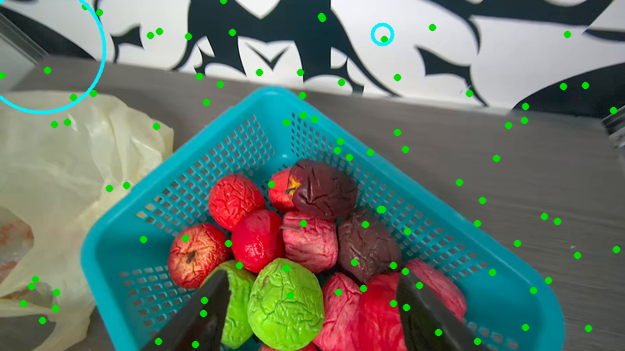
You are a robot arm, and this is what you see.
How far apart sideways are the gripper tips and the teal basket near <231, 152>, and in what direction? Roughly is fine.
5 inches left.
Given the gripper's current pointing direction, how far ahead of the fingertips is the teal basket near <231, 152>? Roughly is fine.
8 inches.
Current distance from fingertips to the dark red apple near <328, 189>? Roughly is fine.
5 inches.
